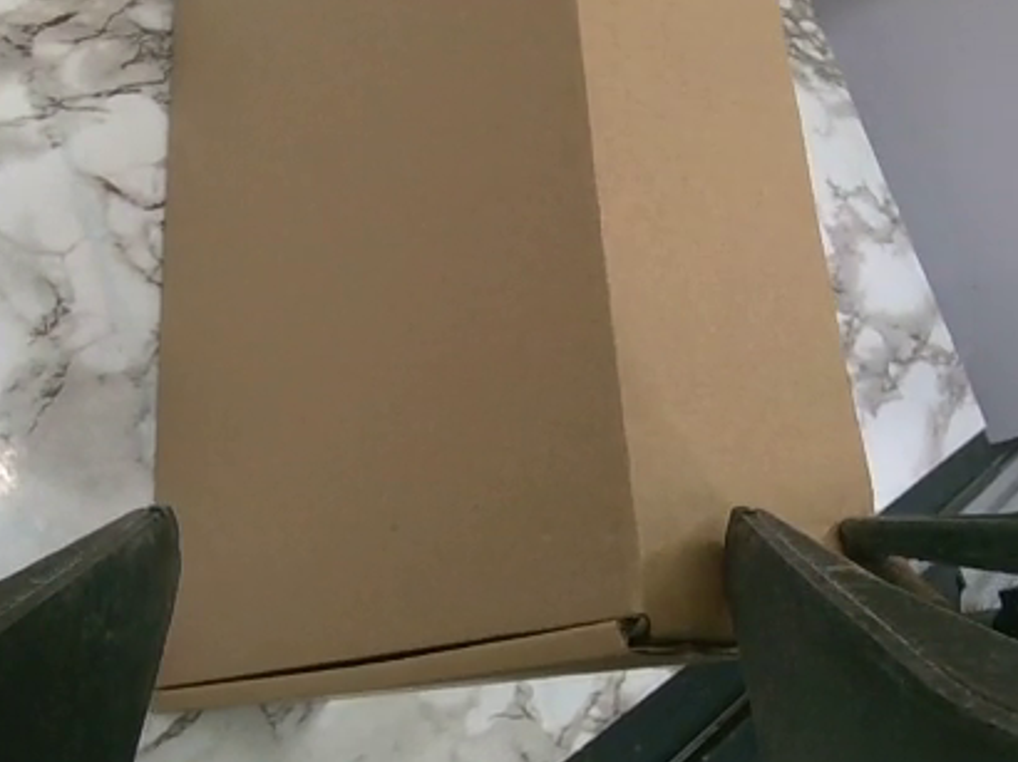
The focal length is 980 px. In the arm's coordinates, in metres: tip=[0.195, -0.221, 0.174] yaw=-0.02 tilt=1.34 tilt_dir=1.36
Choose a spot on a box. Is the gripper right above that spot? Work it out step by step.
Box: at (408, 254)
Going straight down, the gripper lands at: (91, 660)
Error right in the picture ≈ 0.010 m
Error up in the picture ≈ 0.068 m
Picture right, in the arm's axes = (cos(yaw), sin(yaw)) = (cos(-0.02), sin(-0.02)) = (1.000, -0.020)
Picture up, in the arm's axes = (-sin(yaw), cos(yaw)) = (0.020, 1.000)
Move = error right · picture right + error up · picture up = 0.010 · (1.000, -0.020) + 0.068 · (0.020, 1.000) = (0.011, 0.068) m
Goal = tip + move = (0.195, -0.221) + (0.011, 0.068) = (0.206, -0.153) m
Length of the move = √(0.011² + 0.068²) = 0.069 m
Lined up (within 0.02 m)? 0.069 ≥ 0.02, so no
